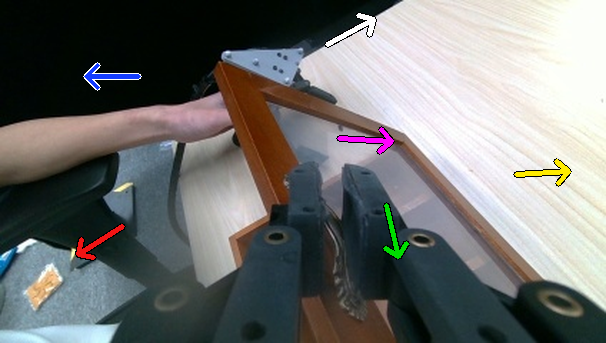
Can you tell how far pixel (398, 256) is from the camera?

7.1 centimetres

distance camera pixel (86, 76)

56.0 centimetres

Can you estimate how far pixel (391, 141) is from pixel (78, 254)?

160.9 centimetres

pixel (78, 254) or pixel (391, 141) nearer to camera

Pixel (391, 141)

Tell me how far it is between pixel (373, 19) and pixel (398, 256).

53.1 centimetres

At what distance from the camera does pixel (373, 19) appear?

51.5 centimetres

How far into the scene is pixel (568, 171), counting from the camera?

28.6 centimetres

